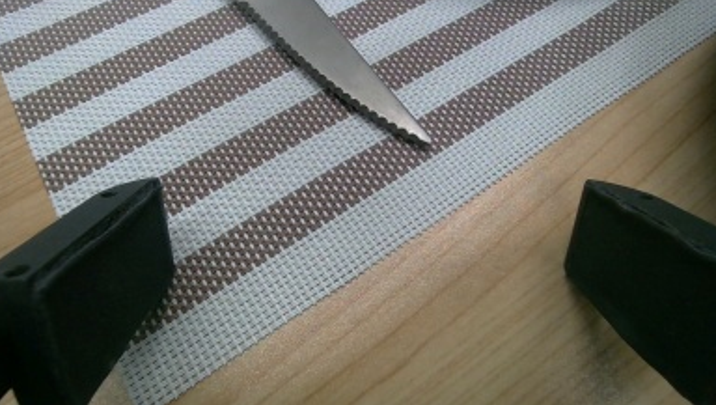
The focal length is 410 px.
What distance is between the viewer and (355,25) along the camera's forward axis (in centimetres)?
12.4

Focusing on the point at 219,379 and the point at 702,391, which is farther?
the point at 219,379

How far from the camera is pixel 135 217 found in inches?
2.72

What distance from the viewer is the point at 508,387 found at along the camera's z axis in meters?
0.09

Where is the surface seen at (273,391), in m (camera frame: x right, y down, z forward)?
(-0.018, 0.040, 0.084)

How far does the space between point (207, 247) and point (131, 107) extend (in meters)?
0.05

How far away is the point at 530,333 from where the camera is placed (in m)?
0.09

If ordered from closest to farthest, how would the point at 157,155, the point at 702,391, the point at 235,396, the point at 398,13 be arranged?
the point at 702,391 < the point at 235,396 < the point at 157,155 < the point at 398,13

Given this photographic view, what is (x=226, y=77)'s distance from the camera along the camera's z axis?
0.11 metres

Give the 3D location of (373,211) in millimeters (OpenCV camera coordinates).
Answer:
(4, 2, 101)

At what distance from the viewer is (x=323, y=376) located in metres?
0.09

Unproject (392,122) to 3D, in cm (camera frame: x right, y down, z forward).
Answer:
(0.9, -2.1, 10.7)

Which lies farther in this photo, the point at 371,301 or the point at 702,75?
the point at 702,75

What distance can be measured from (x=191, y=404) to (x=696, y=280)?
9.2 centimetres

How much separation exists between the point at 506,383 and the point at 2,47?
0.17 meters

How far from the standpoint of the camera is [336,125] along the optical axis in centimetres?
11.0

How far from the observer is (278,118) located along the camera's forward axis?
11.0 cm

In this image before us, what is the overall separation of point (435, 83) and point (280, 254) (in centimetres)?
6.6

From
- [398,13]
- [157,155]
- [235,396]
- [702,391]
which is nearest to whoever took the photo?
[702,391]

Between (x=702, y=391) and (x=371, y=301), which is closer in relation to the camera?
(x=702, y=391)

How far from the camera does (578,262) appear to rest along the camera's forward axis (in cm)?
8.7

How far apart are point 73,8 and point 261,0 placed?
60 millimetres

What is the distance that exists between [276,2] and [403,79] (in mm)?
46
